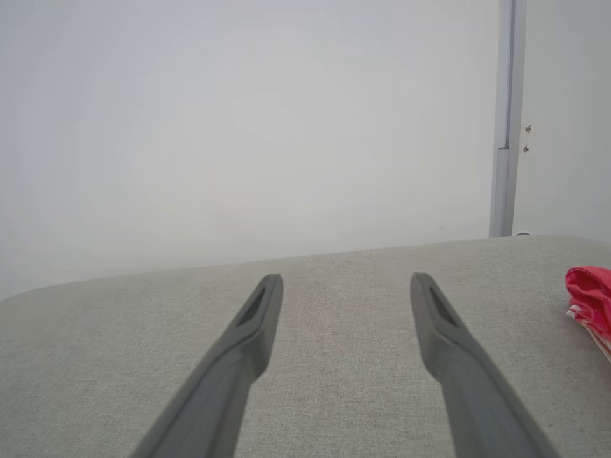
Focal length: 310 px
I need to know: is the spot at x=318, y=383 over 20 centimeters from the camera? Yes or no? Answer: yes
